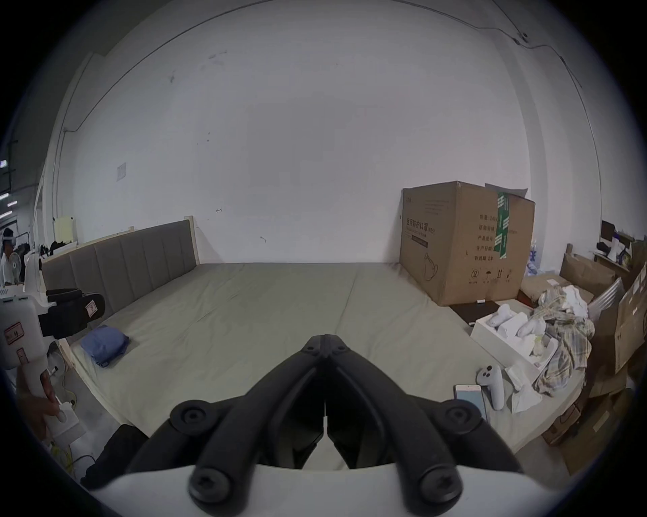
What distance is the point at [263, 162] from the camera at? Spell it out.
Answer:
One hundred twelve centimetres.
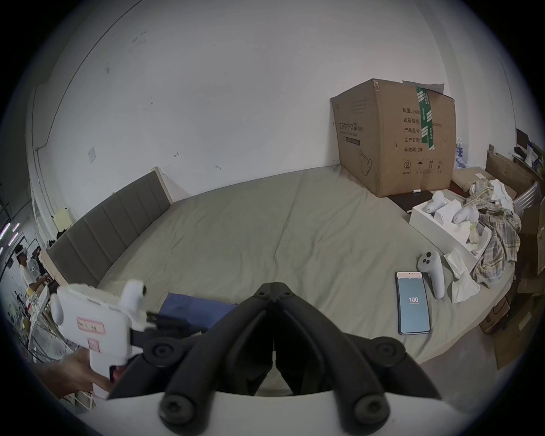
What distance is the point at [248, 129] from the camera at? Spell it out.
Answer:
One hundred four centimetres.
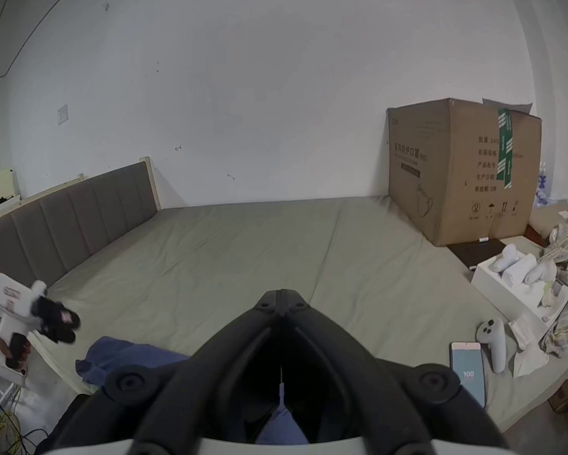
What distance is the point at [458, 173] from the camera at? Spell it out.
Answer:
Fifty-four centimetres.
